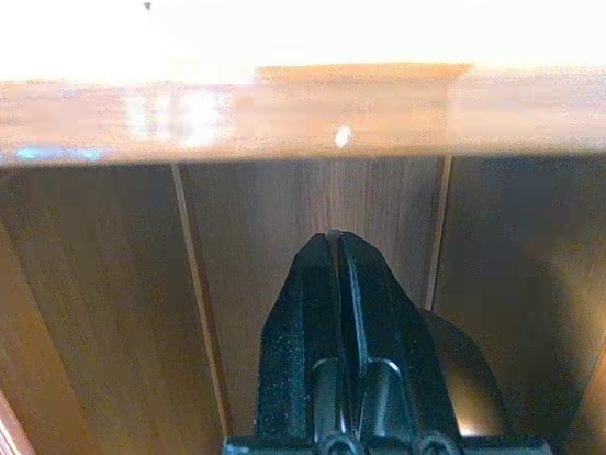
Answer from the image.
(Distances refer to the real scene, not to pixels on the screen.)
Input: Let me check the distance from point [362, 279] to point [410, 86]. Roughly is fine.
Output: They're about 35 millimetres apart.
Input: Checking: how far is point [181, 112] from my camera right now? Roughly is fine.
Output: I'd estimate 60 millimetres.
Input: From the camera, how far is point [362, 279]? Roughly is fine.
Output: I'd say 79 millimetres.
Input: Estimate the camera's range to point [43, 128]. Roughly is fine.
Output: Close to 60 millimetres.
